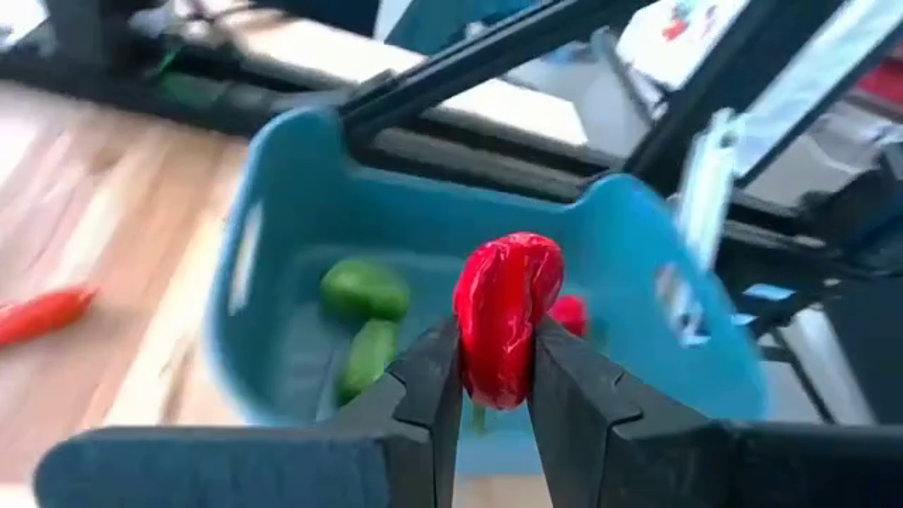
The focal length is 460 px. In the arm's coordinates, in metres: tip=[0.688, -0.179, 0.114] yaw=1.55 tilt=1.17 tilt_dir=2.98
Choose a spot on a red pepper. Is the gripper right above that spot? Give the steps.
Red pepper: pixel (504, 316)
Spot straight below the gripper: (496, 338)
Offset right in the picture ≈ -0.006 m
Offset up in the picture ≈ -0.008 m, ignoring height (the point only appears above the landing spot because of the viewpoint)
Picture right, in the arm's axes = (cos(yaw), sin(yaw)) = (cos(1.55), sin(1.55)) = (0.021, 1.000)
Picture up, in the arm's axes = (-sin(yaw), cos(yaw)) = (-1.000, 0.021)
Move = offset right * picture right + offset up * picture up = -0.006 * (0.021, 1.000) + (-0.008) * (-1.000, 0.021) = (0.008, -0.006) m
New position = tip + move = (0.688, -0.179) + (0.008, -0.006) = (0.696, -0.185) m
Length of the move = sqrt(0.008^2 + (-0.006)^2) = 0.010 m
Lined up (within 0.02 m)? 0.010 < 0.02, so yes
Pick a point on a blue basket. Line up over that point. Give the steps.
Blue basket: pixel (305, 212)
Spot straight below the gripper: (496, 338)
Offset right in the picture ≈ -0.063 m
Offset up in the picture ≈ 0.108 m
Picture right, in the arm's axes = (cos(yaw), sin(yaw)) = (cos(1.55), sin(1.55)) = (0.021, 1.000)
Picture up, in the arm's axes = (-sin(yaw), cos(yaw)) = (-1.000, 0.021)
Move = offset right * picture right + offset up * picture up = -0.063 * (0.021, 1.000) + 0.108 * (-1.000, 0.021) = (-0.109, -0.061) m
New position = tip + move = (0.688, -0.179) + (-0.109, -0.061) = (0.579, -0.240) m
Length of the move = sqrt((-0.109)^2 + (-0.061)^2) = 0.125 m
Lined up already (within 0.02 m)? 0.125 >= 0.02, so no
